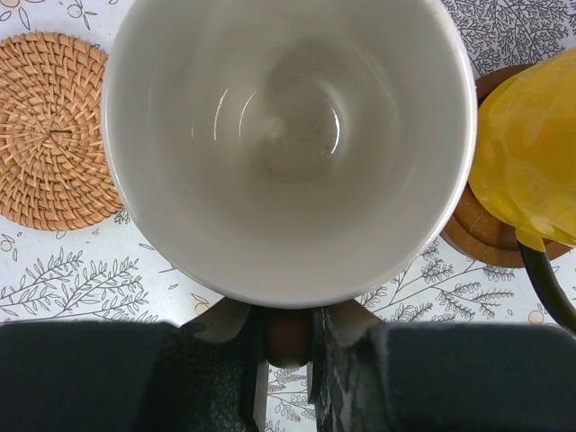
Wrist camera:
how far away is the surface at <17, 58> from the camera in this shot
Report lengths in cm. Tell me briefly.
The surface at <17, 58> sits about 17.2 cm away.
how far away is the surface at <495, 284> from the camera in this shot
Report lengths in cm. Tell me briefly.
The surface at <495, 284> sits about 20.7 cm away.
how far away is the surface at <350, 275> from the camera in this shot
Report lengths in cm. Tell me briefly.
The surface at <350, 275> sits about 8.4 cm away.
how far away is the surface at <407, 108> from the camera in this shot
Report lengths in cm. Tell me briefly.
The surface at <407, 108> sits about 9.9 cm away.
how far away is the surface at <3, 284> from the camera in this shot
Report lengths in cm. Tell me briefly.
The surface at <3, 284> sits about 19.1 cm away.
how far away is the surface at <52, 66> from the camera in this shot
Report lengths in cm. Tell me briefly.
The surface at <52, 66> sits about 17.4 cm away.
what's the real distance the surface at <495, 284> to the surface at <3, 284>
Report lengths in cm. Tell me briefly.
I get 27.9 cm.
